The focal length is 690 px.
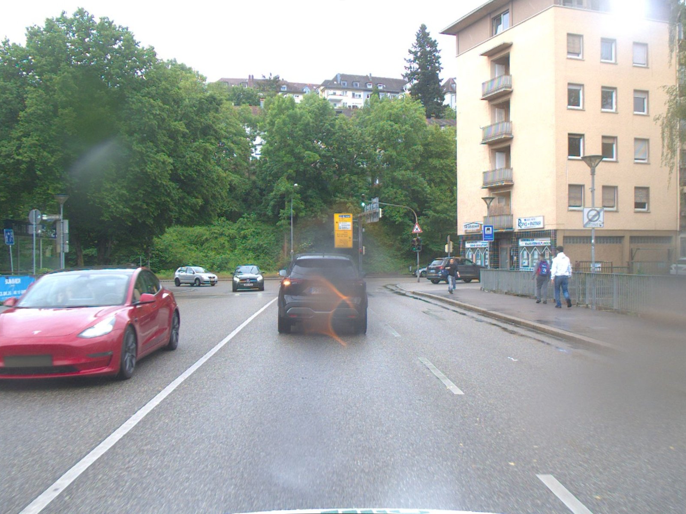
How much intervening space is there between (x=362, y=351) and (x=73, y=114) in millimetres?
30329

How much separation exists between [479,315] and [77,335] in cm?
1305

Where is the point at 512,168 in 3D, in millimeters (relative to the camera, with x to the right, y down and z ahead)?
(10900, -5456, 44566)

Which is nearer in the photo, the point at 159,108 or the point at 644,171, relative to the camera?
the point at 159,108

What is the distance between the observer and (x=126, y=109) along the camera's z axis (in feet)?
132

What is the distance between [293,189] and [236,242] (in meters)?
9.41

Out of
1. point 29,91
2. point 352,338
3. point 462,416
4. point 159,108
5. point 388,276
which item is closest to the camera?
point 462,416

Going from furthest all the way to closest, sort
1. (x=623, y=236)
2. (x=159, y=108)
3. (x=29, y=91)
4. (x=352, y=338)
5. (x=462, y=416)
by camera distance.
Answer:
(x=623, y=236)
(x=159, y=108)
(x=29, y=91)
(x=352, y=338)
(x=462, y=416)

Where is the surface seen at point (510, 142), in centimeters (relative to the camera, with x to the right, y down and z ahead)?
(1085, -703, 4472)

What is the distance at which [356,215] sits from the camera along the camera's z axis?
7730 centimetres

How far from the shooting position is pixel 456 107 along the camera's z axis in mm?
50790

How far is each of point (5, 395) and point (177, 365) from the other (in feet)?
8.01

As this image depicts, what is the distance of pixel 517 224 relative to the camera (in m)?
44.2

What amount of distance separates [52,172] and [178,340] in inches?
1145

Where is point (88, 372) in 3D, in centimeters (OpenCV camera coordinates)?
(-319, 139, 868)

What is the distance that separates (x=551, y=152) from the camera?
135 ft

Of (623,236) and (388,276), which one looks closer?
(623,236)

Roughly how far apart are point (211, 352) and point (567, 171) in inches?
1346

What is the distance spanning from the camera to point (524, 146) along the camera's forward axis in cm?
4338

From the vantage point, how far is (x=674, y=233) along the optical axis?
44038mm

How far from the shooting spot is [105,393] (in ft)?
25.6

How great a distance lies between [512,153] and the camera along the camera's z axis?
4457 centimetres
